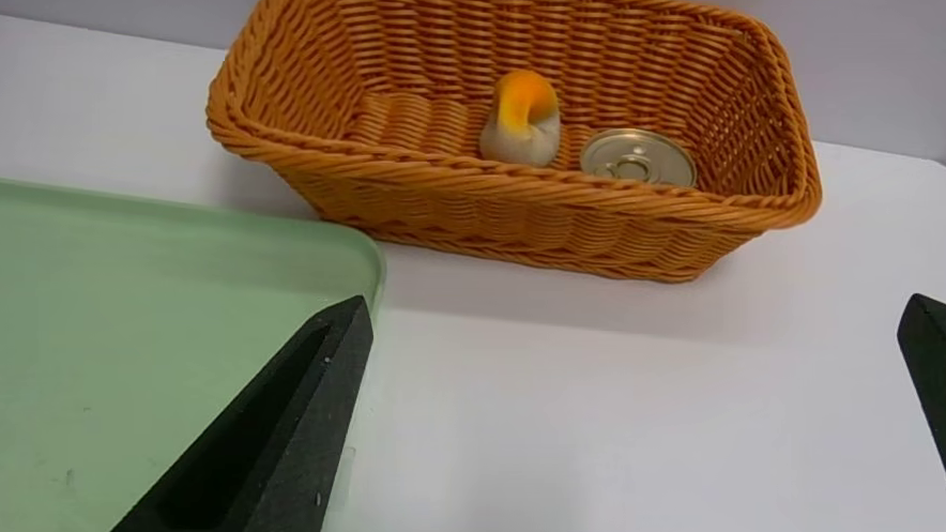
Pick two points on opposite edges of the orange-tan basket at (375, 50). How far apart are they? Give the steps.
Physical size ≈ 29.4 cm
Edge pixels: (221, 68), (816, 166)
Apparent size = √((816 − 221)² + (166 − 68)²) = 603 px
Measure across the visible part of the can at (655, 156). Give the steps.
Physical size ≈ 6.4 cm
Edge pixels: (585, 147), (693, 162)
Apparent size = √((693 − 585)² + (162 − 147)²) = 109 px
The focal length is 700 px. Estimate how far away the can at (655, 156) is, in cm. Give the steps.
Distance from the camera = focal length × physical size / apparent size = 700 × 6.4 / 109 = 41.1 cm
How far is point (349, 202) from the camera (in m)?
0.356
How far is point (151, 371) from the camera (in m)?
0.322
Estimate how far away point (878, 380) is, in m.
0.395
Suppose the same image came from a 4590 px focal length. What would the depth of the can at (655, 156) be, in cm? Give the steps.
Distance from the camera = focal length × physical size / apparent size = 4590 × 6.4 / 109 = 269.5 cm
